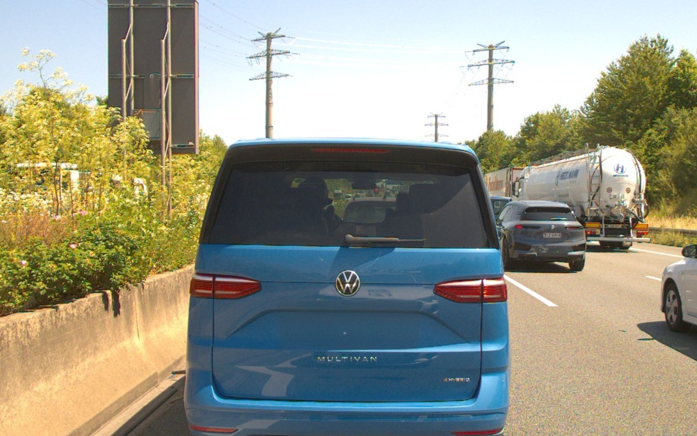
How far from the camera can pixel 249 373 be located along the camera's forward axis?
413 cm

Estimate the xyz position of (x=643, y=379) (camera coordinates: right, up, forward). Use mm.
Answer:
(2661, -1388, 6878)

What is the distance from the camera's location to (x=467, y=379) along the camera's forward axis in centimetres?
406

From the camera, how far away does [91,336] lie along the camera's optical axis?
5.81 m

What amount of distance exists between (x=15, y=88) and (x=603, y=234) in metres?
25.4

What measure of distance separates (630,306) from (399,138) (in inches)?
352

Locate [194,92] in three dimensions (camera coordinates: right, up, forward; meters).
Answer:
(-2.17, 1.69, 11.07)

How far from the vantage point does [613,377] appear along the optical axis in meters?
6.86

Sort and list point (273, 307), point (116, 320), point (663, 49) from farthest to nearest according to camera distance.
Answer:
point (663, 49)
point (116, 320)
point (273, 307)

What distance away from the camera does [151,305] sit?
7.26m

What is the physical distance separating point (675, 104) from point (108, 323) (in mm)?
64095

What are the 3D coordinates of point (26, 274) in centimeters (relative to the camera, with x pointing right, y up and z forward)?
(-202, -34, 503)

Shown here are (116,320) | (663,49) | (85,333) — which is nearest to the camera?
(85,333)

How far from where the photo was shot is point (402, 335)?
4065mm

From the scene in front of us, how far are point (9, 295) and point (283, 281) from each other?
6.47 feet

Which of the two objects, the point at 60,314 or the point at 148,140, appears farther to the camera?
the point at 148,140

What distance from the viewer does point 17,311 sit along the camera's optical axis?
5116 mm

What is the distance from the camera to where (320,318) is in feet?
13.5

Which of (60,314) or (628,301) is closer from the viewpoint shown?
(60,314)

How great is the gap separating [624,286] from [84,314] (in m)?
11.9

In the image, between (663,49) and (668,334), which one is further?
(663,49)

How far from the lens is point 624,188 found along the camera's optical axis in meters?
27.9

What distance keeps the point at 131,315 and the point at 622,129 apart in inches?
2480
